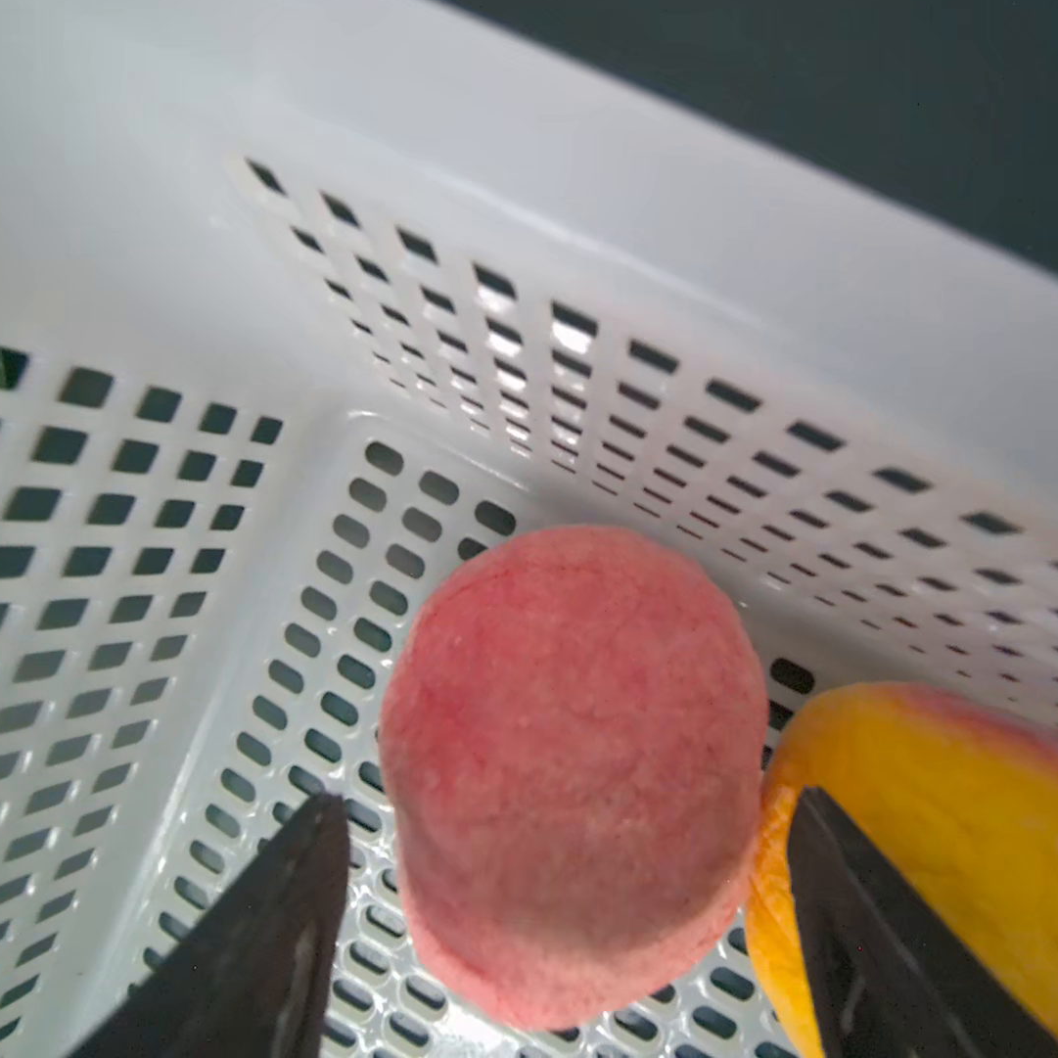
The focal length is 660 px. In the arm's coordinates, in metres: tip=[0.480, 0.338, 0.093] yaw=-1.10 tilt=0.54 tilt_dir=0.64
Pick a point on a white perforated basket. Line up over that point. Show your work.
White perforated basket: pixel (1, 138)
Spot straight below the gripper: (560, 834)
Gap right in the image: about -0.069 m
Gap up in the image: about 0.085 m
Image right, in the arm's axes = (cos(yaw), sin(yaw)) = (cos(-1.10), sin(-1.10)) = (0.454, -0.891)
Image up, in the arm's axes = (-sin(yaw), cos(yaw)) = (0.891, 0.454)
Move = gap right * image right + gap up * image up = -0.069 * (0.454, -0.891) + 0.085 * (0.891, 0.454) = (0.044, 0.100) m
New position = tip + move = (0.480, 0.338) + (0.044, 0.100) = (0.524, 0.438) m
Distance to move = sqrt(0.044^2 + 0.100^2) = 0.109 m
Lined up already (within 0.02 m)? 0.109 >= 0.02, so no
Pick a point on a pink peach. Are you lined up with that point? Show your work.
Pink peach: pixel (572, 777)
Spot straight below the gripper: (560, 834)
Gap right in the image: about 0.002 m
Gap up in the image: about 0.010 m
Image right, in the arm's axes = (cos(yaw), sin(yaw)) = (cos(-1.10), sin(-1.10)) = (0.454, -0.891)
Image up, in the arm's axes = (-sin(yaw), cos(yaw)) = (0.891, 0.454)
Move = gap right * image right + gap up * image up = 0.002 * (0.454, -0.891) + 0.010 * (0.891, 0.454) = (0.010, 0.003) m
New position = tip + move = (0.480, 0.338) + (0.010, 0.003) = (0.490, 0.341) m
Distance to move = sqrt(0.010^2 + 0.003^2) = 0.010 m
Lined up (within 0.02 m)? 0.010 < 0.02, so yes
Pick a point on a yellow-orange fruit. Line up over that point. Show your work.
Yellow-orange fruit: pixel (1020, 850)
Spot straight below the gripper: (560, 834)
Gap right in the image: about 0.062 m
Gap up in the image: about 0.002 m
Image right, in the arm's axes = (cos(yaw), sin(yaw)) = (cos(-1.10), sin(-1.10)) = (0.454, -0.891)
Image up, in the arm's axes = (-sin(yaw), cos(yaw)) = (0.891, 0.454)
Move = gap right * image right + gap up * image up = 0.062 * (0.454, -0.891) + 0.002 * (0.891, 0.454) = (0.030, -0.054) m
New position = tip + move = (0.480, 0.338) + (0.030, -0.054) = (0.510, 0.284) m
Distance to move = sqrt(0.030^2 + (-0.054)^2) = 0.062 m
Lined up already (within 0.02 m)? 0.062 >= 0.02, so no
